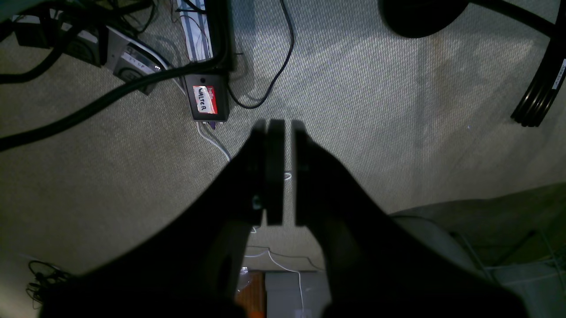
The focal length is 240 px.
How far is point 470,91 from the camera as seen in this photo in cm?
68.2

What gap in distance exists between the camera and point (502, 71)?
2.127ft

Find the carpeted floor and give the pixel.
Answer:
[376,111]
